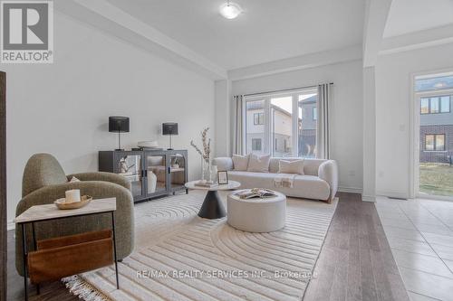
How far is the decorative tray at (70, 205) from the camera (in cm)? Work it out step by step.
Edges: (54, 204), (92, 199)
Real span ≈ 24.7 cm
Apparent span = √((92 − 54)² + (204 − 199)²) = 38 px
Focal length ≈ 220 px
Depth = focal length × real span ÷ apparent span = 220 × 24.7 ÷ 38 = 143.0 cm
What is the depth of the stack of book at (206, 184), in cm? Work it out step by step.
Edges: (195, 183), (217, 185)
Real span ≈ 31.4 cm
Apparent span = √((217 − 195)² + (185 − 183)²) = 22 px
Depth = focal length × real span ÷ apparent span = 220 × 31.4 ÷ 22 = 314.0 cm
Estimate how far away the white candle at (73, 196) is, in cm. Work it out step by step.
Edges: (65, 196), (80, 196)
Real span ≈ 10.1 cm
Apparent span = 80 − 65 = 15 px
Depth = focal length × real span ÷ apparent span = 220 × 10.1 ÷ 15 = 148.1 cm
